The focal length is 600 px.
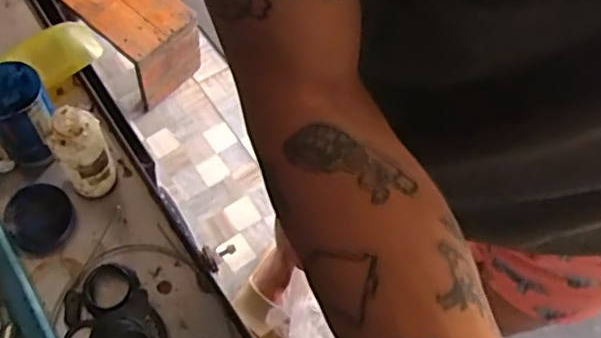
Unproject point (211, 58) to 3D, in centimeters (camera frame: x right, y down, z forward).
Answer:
(-24.7, -30.5, 161.9)

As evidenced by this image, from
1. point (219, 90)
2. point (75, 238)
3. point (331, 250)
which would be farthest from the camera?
point (219, 90)

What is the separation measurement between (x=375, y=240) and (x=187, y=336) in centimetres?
24.1

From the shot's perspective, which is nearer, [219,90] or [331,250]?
[331,250]

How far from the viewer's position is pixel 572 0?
0.27 metres

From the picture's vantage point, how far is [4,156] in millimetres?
490

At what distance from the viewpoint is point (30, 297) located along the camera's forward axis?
43.5 centimetres

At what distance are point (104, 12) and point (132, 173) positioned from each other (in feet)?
3.30

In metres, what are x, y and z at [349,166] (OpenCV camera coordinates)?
(0.022, -0.002, 0.293)

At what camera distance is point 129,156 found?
519 mm

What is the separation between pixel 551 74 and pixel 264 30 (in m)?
0.15

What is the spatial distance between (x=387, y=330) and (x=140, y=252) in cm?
27.8

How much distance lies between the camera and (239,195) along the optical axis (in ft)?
4.87

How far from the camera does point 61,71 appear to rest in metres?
0.52

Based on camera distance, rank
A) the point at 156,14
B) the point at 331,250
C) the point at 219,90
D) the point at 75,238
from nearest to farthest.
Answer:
the point at 331,250, the point at 75,238, the point at 156,14, the point at 219,90

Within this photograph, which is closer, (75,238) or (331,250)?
(331,250)

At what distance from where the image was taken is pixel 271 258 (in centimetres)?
138.8

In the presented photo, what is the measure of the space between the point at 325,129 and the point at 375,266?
0.230 feet

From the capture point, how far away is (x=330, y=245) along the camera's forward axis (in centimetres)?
28.7

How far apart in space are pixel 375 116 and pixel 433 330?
0.380 feet

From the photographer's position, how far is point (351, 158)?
0.971 ft

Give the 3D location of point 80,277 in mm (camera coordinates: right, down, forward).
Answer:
(-176, 87, 467)
